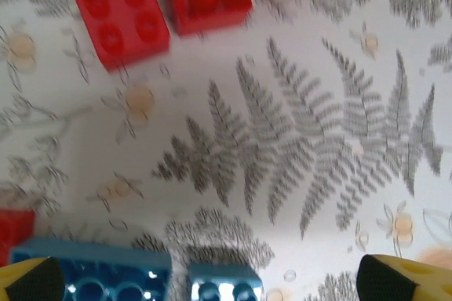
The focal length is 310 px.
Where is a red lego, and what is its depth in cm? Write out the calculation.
Pixel: (121, 13)
Edge pixels: (88, 32), (158, 6)
Size in pixels = √((158 − 88)² + (32 − 6)²) = 75 px
True size ≈ 3.1 cm
Distance = focal length × true size / size in pixels = 310 × 3.1 / 75 = 12.8 cm
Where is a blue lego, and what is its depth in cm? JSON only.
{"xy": [226, 291], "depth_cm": 13.5}
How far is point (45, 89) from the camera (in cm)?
14.1
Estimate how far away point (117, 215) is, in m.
0.15
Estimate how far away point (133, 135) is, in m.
0.15
